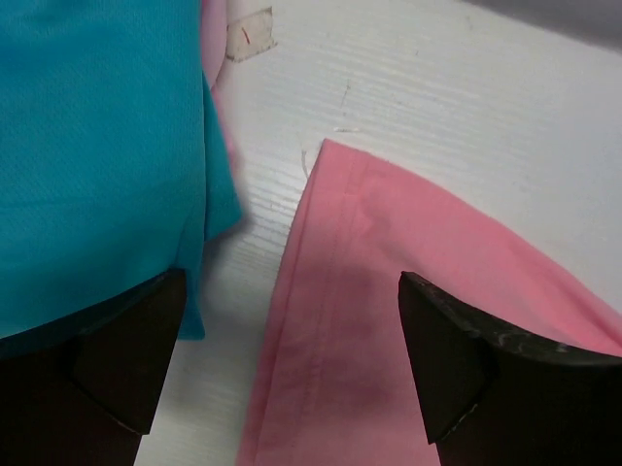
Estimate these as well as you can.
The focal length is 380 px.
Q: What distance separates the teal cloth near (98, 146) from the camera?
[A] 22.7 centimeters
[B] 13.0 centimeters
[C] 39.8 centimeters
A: [B] 13.0 centimeters
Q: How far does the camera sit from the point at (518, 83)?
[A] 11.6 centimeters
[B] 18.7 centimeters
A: [B] 18.7 centimeters
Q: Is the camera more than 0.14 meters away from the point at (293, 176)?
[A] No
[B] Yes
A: [B] Yes
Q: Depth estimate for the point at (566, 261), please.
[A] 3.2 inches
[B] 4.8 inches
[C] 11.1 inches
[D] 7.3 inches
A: [D] 7.3 inches
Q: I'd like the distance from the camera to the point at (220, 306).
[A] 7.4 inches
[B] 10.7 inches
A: [A] 7.4 inches
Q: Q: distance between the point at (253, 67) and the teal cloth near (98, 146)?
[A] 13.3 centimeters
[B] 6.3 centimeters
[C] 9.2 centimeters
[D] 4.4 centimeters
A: [C] 9.2 centimeters
